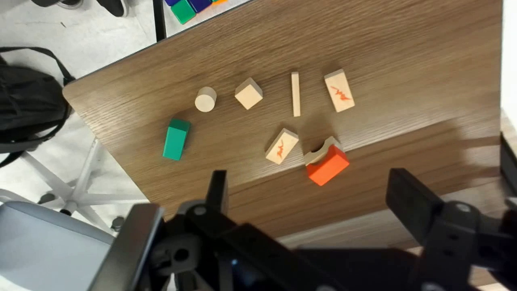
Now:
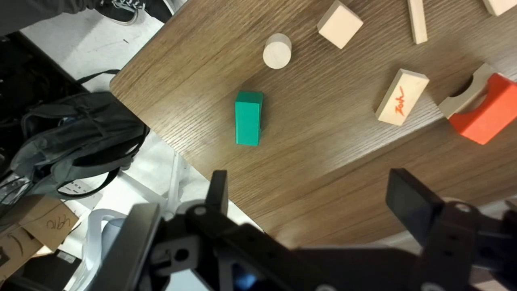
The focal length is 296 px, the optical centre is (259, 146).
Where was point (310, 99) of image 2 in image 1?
[223, 134]
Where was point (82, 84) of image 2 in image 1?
[1, 53]
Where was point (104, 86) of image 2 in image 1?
[26, 61]
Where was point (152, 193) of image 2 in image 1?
[57, 180]
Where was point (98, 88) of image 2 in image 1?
[18, 62]
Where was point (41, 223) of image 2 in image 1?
out of view
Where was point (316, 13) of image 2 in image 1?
[236, 81]
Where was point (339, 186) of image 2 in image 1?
[234, 199]
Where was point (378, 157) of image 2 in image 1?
[264, 182]
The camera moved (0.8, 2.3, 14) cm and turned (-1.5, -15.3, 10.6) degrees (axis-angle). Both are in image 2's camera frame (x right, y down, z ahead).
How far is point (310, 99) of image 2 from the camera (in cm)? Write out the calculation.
Match in image 1: (223, 134)
Lens distortion: small
With the camera's turn undone = (223, 134) rotated by (1.5, 15.3, -10.6) degrees = (300, 126)
Shift in y = 126 - 99 = 27 px
Pixels from centre = 126 - 146 = -20 px
Depth = (focal length * move down - pixels from centre * move ahead) / shift = (296 * 2.3 - (-20) * 14) / 27 = (680.8 - (-280)) / 27 = 960.8 / 27 = 35.6 cm
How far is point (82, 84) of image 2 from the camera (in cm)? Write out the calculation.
Match in image 1: (1, 53)
Lens distortion: small
With the camera's turn undone = (1, 53) rotated by (1.5, 15.3, -10.6) degrees = (104, 96)
Shift in x = 104 - 82 = 22 px
Pixels from centre = 104 - 259 = -155 px
Depth = (focal length * move right - pixels from centre * move ahead) / shift = (296 * 0.8 - (-155) * 14) / 22 = (236.8 - (-2170)) / 22 = 2406.8 / 22 = 109.4 cm
